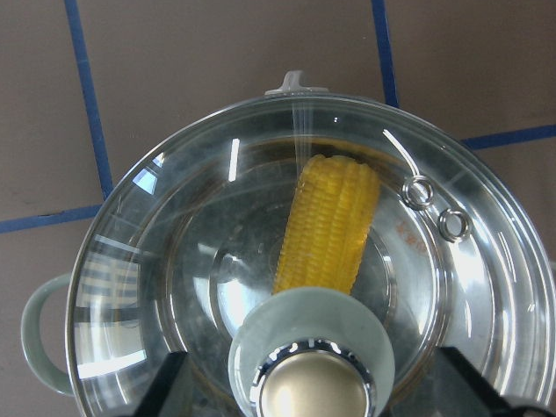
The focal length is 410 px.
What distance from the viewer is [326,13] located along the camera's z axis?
1.029 feet

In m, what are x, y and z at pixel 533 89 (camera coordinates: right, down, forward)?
(0.199, -0.092, 0.312)

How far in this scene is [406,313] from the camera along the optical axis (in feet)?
0.938

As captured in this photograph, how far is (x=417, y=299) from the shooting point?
0.283 metres

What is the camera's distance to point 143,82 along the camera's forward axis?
12.80 inches

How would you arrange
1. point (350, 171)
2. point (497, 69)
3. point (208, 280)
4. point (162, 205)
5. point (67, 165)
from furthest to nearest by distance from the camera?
point (67, 165) > point (497, 69) > point (208, 280) > point (350, 171) > point (162, 205)

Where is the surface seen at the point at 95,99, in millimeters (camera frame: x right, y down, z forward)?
(-148, -88, 328)

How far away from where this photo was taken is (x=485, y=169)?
189mm

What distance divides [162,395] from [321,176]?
152 millimetres

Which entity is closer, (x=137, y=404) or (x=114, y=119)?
(x=137, y=404)

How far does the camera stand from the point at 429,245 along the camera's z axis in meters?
0.265

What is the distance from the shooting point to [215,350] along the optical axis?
0.943 ft

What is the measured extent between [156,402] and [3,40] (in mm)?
342

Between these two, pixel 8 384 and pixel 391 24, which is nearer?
pixel 391 24

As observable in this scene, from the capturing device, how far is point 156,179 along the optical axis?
20.0 centimetres

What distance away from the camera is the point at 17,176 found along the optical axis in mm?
337

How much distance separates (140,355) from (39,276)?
0.168 m

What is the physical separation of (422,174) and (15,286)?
13.36 inches

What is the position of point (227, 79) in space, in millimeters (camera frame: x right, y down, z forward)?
(-40, -103, 322)

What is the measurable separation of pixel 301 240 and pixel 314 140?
0.062m

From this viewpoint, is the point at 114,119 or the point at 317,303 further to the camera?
the point at 114,119

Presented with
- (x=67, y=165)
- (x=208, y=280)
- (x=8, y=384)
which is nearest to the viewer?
(x=208, y=280)

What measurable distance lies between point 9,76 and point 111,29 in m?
0.093
